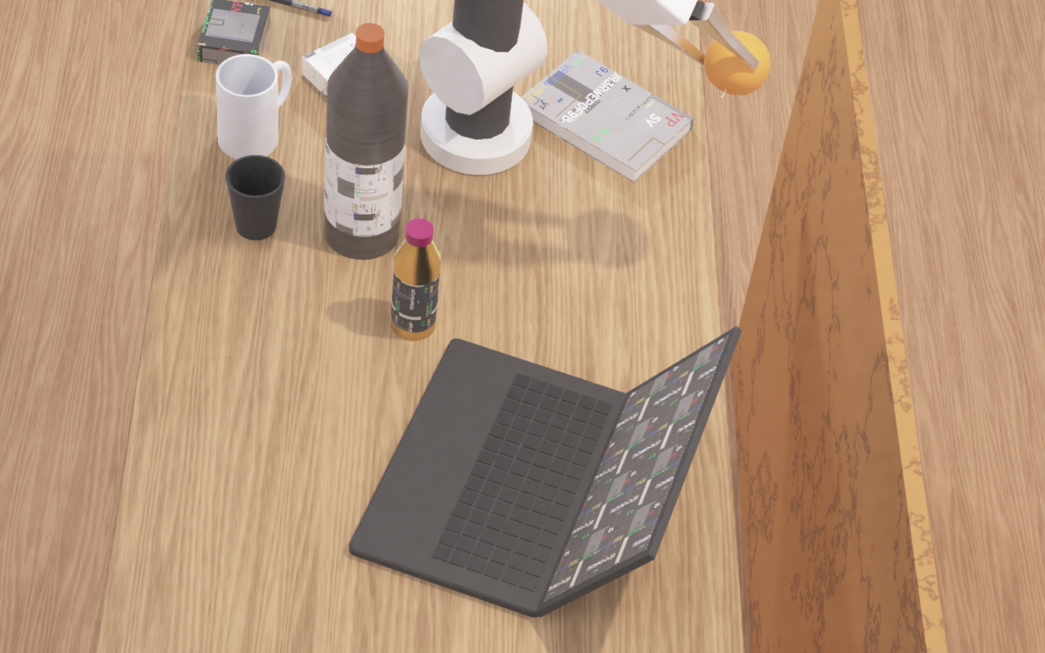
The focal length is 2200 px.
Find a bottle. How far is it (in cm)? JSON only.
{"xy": [415, 283], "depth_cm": 238.6}
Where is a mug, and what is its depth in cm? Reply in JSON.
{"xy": [249, 104], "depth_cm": 255.0}
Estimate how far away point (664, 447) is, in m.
2.23
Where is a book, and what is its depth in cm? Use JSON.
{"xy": [606, 116], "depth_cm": 269.0}
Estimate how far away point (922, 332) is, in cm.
351.7
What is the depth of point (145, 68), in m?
3.76
